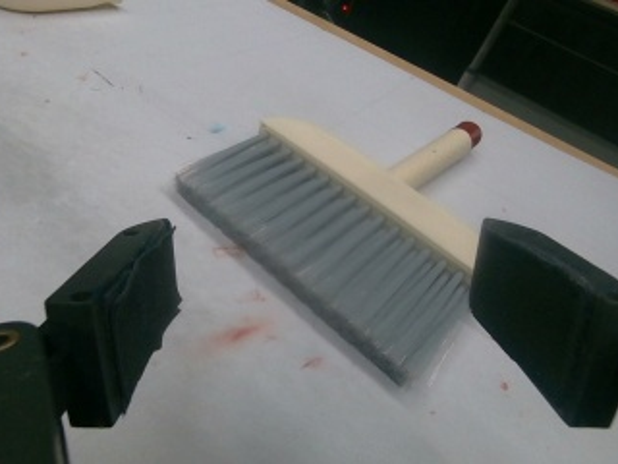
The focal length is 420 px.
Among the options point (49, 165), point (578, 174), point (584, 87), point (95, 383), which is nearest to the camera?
point (95, 383)

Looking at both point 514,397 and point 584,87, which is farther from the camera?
point 584,87

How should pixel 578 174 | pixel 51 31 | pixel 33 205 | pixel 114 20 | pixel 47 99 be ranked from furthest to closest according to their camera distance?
pixel 578 174 → pixel 114 20 → pixel 51 31 → pixel 47 99 → pixel 33 205

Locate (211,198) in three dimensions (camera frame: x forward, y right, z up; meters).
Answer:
(0.204, -0.048, 0.017)

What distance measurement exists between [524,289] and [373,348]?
0.332 ft

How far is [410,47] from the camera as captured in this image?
1.77 metres

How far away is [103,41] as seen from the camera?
0.31m

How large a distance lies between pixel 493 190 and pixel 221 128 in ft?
0.68

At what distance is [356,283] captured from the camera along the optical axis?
0.19 metres

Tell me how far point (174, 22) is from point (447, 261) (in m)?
0.33

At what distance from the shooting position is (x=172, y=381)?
14.9cm

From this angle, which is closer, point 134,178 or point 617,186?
point 134,178

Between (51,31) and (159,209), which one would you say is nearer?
(159,209)

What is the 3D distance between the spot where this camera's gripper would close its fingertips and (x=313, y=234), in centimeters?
9.4

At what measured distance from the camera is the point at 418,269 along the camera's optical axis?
208 millimetres

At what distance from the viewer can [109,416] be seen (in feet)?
0.22

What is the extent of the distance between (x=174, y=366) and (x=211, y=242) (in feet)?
0.21

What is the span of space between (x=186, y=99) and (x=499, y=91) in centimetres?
155.8

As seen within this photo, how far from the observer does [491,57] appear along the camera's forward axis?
4.993 ft

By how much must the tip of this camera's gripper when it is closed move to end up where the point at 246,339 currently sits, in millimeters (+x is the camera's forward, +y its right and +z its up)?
(58, -30, -37)

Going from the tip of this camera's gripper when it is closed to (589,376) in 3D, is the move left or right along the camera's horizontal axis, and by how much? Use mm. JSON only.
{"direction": "right", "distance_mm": 42}

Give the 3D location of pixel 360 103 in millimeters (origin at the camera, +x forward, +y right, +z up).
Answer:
(366, 44, 111)

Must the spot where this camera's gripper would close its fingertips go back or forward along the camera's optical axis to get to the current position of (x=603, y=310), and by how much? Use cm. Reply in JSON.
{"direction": "back", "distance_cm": 4.5}

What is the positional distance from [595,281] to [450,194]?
9.32 inches

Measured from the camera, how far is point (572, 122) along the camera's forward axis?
1.49m

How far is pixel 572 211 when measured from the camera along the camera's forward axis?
0.34 m

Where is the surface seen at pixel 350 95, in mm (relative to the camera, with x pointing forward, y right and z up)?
(371, 36, 120)
